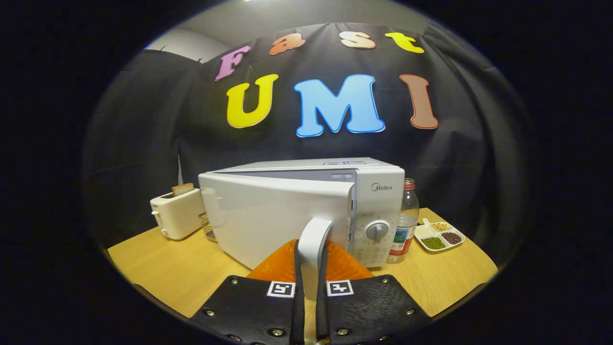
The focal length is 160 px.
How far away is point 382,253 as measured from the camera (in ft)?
0.777

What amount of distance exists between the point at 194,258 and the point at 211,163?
57.6 centimetres

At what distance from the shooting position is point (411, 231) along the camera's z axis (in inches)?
9.45

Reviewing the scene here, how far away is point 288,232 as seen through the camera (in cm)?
14.8

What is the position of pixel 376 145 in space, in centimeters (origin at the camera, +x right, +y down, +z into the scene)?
(23.4, -13.7, 52.0)

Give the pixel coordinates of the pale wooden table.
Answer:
[158, 268]

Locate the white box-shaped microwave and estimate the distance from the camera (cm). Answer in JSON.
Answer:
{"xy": [306, 211], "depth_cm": 13.3}

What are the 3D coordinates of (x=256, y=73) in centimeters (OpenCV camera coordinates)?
(-27.5, -61.6, 58.7)

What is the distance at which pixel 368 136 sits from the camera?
518 millimetres

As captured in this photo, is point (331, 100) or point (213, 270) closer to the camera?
point (213, 270)

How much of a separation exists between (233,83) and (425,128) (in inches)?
37.48

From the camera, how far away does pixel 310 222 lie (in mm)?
127

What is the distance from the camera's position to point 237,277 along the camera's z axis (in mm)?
62

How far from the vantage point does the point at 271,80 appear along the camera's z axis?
568mm

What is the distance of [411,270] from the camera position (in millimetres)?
230

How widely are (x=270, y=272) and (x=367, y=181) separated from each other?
0.179 metres

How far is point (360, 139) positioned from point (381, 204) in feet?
1.251
